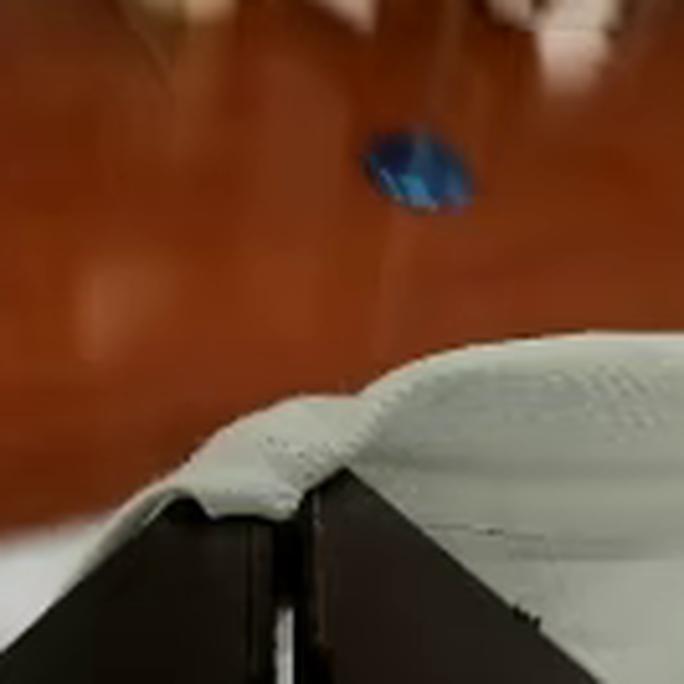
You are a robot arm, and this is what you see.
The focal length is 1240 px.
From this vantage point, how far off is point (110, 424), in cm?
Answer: Close to 87.3 centimetres.
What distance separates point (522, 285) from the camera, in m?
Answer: The camera is 1.093 metres from point (522, 285).
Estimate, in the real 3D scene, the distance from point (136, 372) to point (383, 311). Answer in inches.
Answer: Approximately 8.8 inches.
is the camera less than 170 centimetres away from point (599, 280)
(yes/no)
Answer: yes
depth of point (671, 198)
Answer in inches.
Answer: Somewhere near 49.4 inches.
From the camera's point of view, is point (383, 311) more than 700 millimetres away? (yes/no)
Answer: yes
